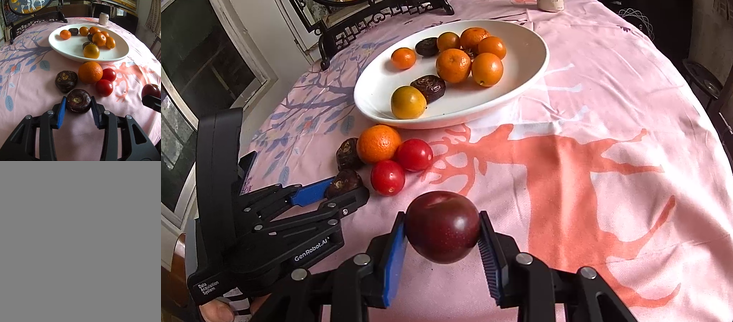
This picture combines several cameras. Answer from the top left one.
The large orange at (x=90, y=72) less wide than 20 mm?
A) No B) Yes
A
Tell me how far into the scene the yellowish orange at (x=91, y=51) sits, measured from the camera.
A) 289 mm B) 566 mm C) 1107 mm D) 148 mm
D
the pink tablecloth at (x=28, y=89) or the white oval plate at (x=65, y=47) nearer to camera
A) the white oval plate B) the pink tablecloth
B
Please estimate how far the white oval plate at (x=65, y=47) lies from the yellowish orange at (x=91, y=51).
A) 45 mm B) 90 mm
B
